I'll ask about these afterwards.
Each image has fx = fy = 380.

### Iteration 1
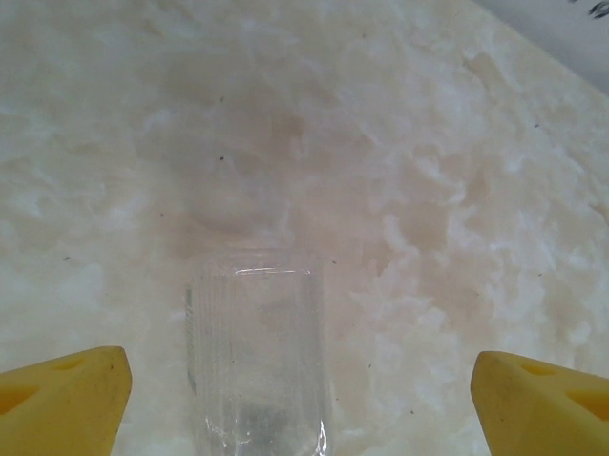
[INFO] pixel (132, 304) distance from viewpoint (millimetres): 185
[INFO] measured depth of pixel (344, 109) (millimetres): 247

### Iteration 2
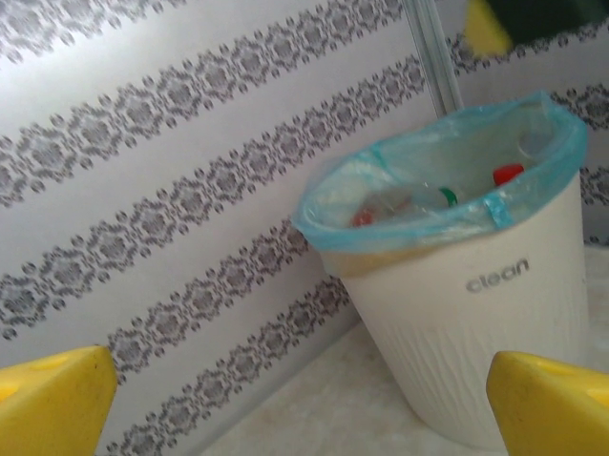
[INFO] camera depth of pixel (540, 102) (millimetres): 365
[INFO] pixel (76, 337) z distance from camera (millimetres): 476
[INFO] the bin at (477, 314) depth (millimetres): 304

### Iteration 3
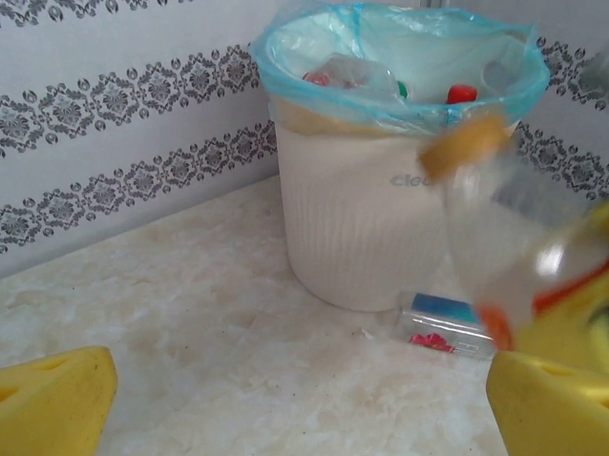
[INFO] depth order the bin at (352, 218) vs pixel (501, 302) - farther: bin at (352, 218)
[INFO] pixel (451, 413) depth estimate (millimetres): 406
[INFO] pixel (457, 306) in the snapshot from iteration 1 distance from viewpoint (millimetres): 250

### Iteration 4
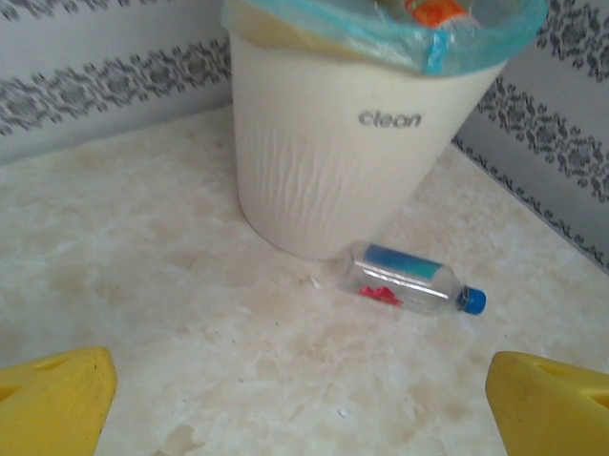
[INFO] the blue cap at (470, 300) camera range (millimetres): 428
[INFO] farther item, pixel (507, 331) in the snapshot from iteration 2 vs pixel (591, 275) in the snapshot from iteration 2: pixel (591, 275) in the snapshot from iteration 2
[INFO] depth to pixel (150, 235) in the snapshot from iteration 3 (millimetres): 591
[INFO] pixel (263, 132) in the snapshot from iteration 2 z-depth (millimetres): 574
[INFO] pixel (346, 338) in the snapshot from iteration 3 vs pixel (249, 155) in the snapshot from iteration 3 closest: pixel (346, 338) in the snapshot from iteration 3
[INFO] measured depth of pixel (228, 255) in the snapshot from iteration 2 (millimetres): 568
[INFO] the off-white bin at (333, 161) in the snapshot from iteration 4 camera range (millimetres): 322
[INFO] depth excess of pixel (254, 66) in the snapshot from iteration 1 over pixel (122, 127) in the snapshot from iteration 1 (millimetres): 32
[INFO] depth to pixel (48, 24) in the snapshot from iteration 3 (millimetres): 405
